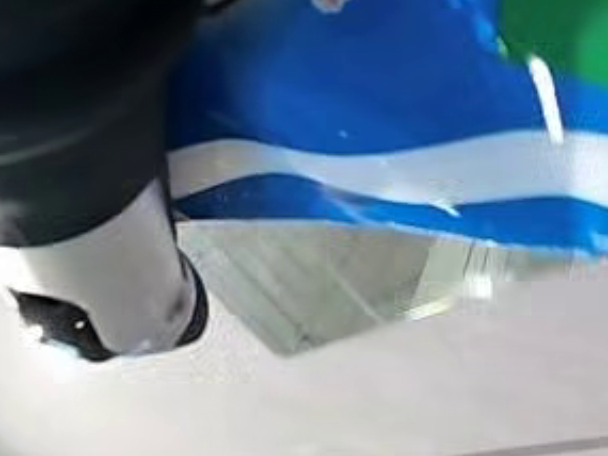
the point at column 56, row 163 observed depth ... 8.9 cm.
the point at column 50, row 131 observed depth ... 8.3 cm.
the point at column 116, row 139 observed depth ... 9.2 cm.
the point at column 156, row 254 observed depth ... 12.8 cm.
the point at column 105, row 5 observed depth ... 7.6 cm.
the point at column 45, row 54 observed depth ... 7.5 cm.
